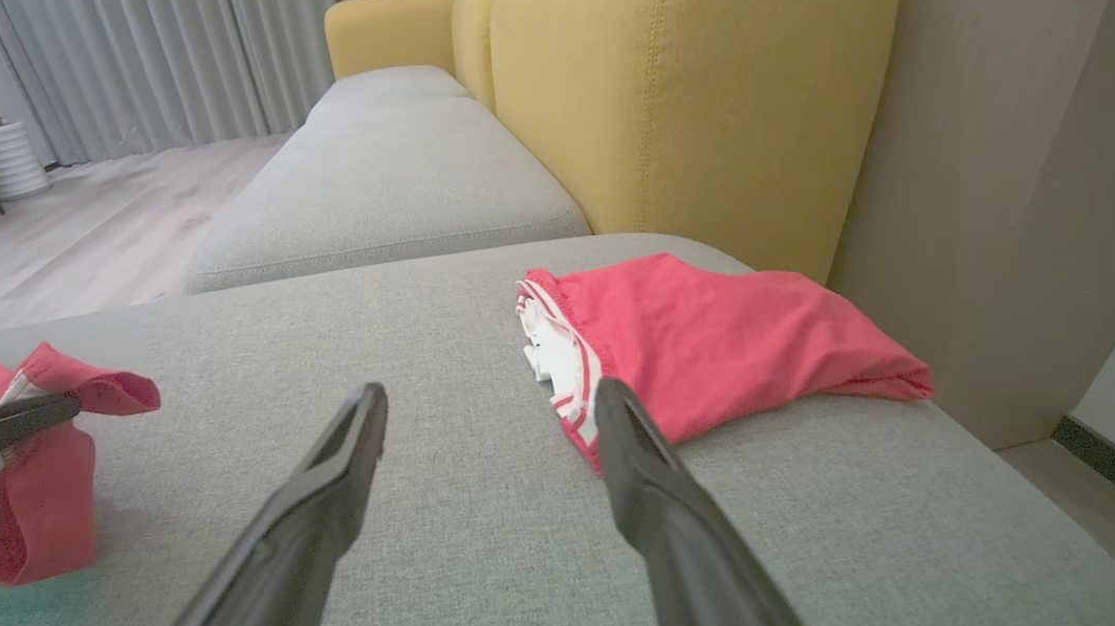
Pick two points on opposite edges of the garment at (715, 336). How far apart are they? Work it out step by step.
Physical span ≈ 21.1 cm
Endpoints: (535, 376), (854, 307)
Span in pixels = √((854 - 535)² + (376 - 307)²) = 326 px
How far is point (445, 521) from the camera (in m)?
0.24
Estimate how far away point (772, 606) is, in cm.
6.0
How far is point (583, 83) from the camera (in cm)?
69.2
